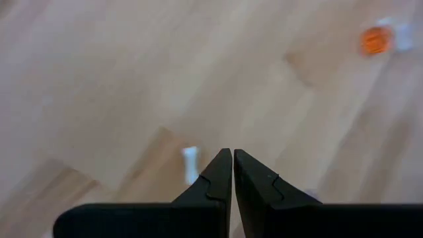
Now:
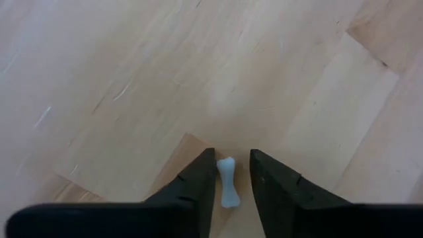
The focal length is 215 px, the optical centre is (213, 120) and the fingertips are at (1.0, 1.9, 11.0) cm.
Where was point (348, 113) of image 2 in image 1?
[280, 117]
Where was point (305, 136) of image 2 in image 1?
[248, 132]
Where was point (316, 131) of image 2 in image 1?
[256, 128]
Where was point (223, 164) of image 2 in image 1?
[188, 152]
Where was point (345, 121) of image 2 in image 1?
[277, 122]
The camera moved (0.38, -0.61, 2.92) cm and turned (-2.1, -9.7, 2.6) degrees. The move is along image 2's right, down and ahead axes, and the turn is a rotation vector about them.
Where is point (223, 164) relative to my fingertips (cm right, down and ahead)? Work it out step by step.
In image 1: (188, 152)
Lens distortion: small
Corrected for the turn = (188, 152) rotated by (2.1, 9.7, -2.6) degrees = (226, 144)
Parallax in y = 144 − 164 = -20 px
Pixels from centre = 144 − 120 = 24 px
Depth = (focal length × move down − pixels from centre × move ahead) / parallax = (215 × (-0.61) − 24 × 2.92) / (-20) = (-131.15 − 70.08) / (-20) = -201.23 / (-20) = 10.1 cm
Right of the camera = (x − centre x) × depth / focal length = (223 − 213) × 10.1 / 215 = 0.5 cm
Down from the camera = (y − centre y) × depth / focal length = (164 − 120) × 10.1 / 215 = 2.1 cm
Offset = (right, down, depth) − fingertips = (0.5, 2.1, 10.1) − (1.0, 1.9, 11.0) = (-0.5, 0.2, -0.9) cm
Between the fingers? yes
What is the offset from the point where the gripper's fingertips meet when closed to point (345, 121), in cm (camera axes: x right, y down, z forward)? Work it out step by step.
In image 1: (277, 122)
Lens distortion: small, but the point shifts too little to triangulate reliably
Estimated depth ≈ 10.6 cm
Right of the camera = (x − centre x) × depth / focal length = (345 − 213) × 10.6 / 215 = 6.5 cm
Down from the camera = (y − centre y) × depth / focal length = (121 − 120) × 10.6 / 215 = 0.0 cm
Offset = (right, down, depth) − fingertips = (6.5, 0.0, 10.6) − (1.0, 1.9, 11.0) = (5.5, -1.9, -0.4) cm
Between the fingers? no
